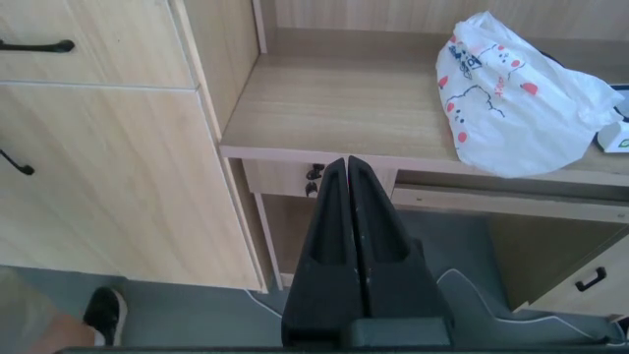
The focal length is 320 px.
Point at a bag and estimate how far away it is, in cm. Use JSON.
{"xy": [529, 108], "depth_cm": 42.8}
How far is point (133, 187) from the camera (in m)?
0.580
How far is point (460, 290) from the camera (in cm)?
97.4
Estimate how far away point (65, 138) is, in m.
0.504
